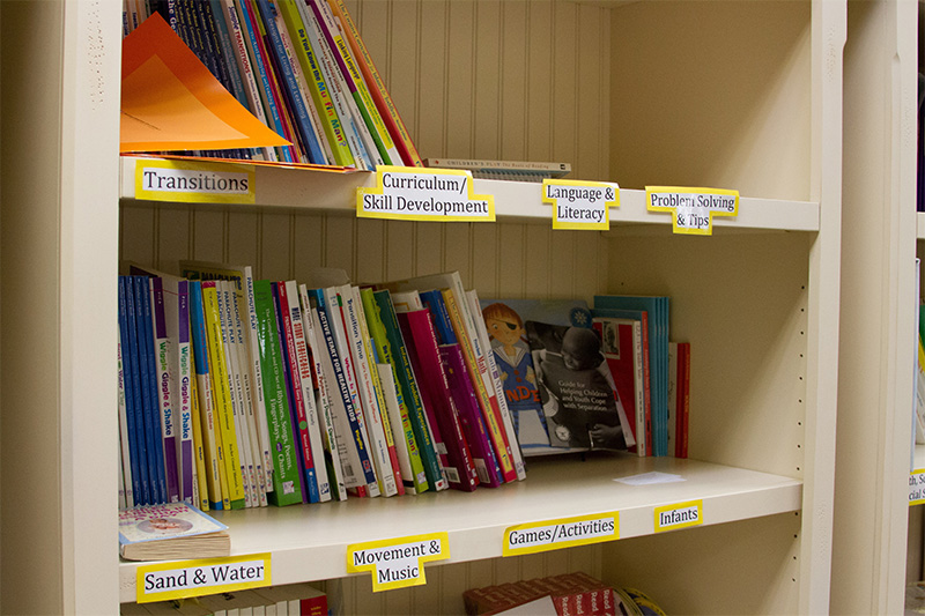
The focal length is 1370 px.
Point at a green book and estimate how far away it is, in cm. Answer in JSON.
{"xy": [276, 400], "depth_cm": 170.3}
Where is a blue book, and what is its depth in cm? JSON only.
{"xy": [132, 396], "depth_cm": 160.9}
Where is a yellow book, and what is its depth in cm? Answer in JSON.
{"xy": [221, 399], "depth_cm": 166.6}
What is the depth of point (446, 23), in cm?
206.3
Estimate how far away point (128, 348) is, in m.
1.610
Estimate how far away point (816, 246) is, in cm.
183.7
